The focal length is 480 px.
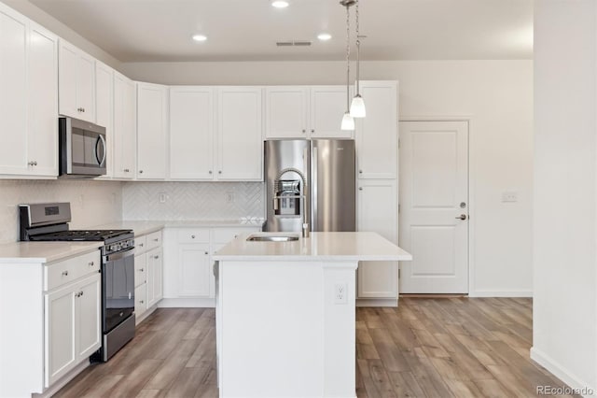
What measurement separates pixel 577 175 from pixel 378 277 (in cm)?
250

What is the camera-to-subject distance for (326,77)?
5.52 metres

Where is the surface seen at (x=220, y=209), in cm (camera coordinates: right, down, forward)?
(-90, 12, 555)

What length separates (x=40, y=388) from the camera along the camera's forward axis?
275 centimetres

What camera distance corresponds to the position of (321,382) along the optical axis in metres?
2.75

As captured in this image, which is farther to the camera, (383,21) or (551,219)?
(383,21)

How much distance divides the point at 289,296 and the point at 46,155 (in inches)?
77.1

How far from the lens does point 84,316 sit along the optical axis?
3.19m

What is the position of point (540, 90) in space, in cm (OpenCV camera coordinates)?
(171, -77, 340)

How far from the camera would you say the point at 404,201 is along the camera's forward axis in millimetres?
5598

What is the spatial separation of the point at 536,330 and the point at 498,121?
2846 millimetres

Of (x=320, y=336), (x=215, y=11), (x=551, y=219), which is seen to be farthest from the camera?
(x=215, y=11)

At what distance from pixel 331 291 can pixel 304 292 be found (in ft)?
0.51

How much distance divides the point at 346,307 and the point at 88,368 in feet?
6.39

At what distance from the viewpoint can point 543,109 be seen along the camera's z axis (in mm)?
3365

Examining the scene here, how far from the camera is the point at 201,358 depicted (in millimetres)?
3566

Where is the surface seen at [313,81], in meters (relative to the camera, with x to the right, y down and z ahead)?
(0.18, -1.35, 5.52)

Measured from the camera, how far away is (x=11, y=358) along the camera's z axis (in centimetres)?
275

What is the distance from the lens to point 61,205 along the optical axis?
157 inches

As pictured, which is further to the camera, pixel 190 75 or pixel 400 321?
pixel 190 75

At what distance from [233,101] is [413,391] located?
348 cm

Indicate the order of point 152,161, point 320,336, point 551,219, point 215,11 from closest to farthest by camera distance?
point 320,336 → point 551,219 → point 215,11 → point 152,161

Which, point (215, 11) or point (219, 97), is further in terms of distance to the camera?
point (219, 97)
